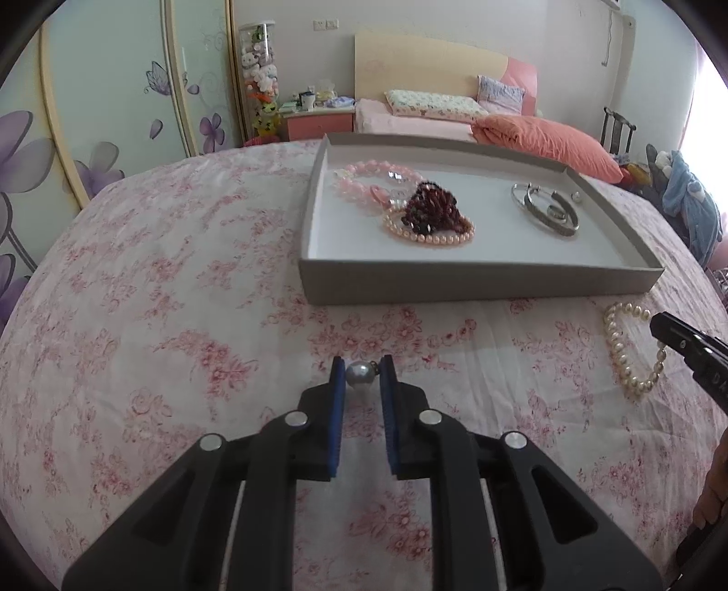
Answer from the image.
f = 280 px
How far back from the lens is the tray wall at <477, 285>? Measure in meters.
Its depth is about 0.150 m.
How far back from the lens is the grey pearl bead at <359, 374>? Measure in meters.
Its depth is about 0.120 m.
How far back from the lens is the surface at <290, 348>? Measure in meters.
Its depth is about 0.142 m.
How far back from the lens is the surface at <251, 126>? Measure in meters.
Its depth is about 1.743 m.
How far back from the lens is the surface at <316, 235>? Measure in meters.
Its depth is about 0.193 m.
